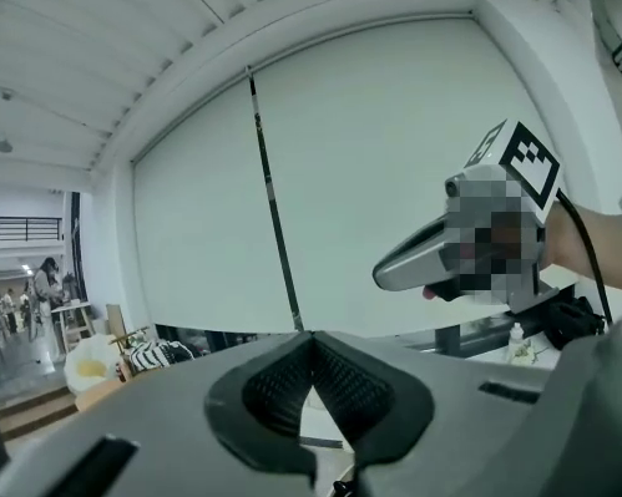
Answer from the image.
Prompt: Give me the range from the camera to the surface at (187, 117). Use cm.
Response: around 127.7 cm

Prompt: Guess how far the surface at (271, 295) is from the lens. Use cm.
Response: around 110.5 cm

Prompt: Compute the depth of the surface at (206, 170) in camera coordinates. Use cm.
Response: around 121.7 cm

